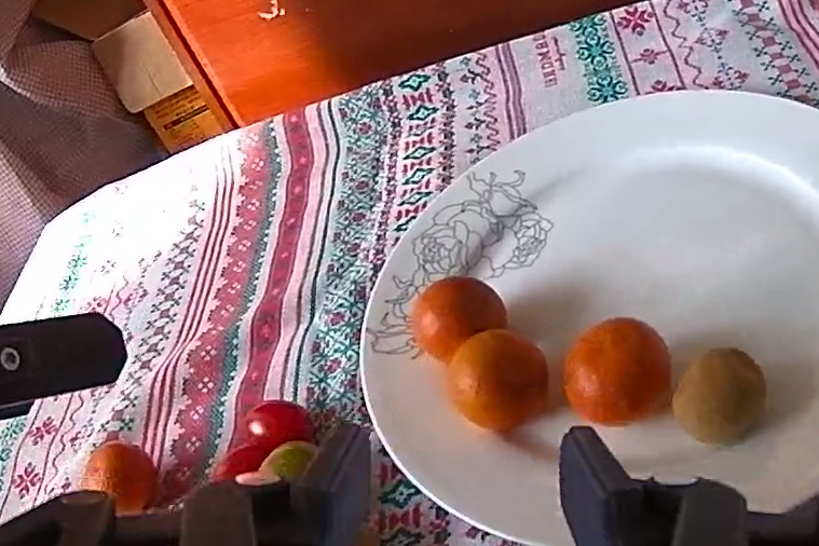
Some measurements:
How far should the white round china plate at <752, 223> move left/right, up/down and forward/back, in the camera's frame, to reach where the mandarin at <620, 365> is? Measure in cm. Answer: Left by 5.9 centimeters, down by 4.3 centimeters, back by 5.1 centimeters.
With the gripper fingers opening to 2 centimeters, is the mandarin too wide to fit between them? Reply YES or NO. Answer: YES.
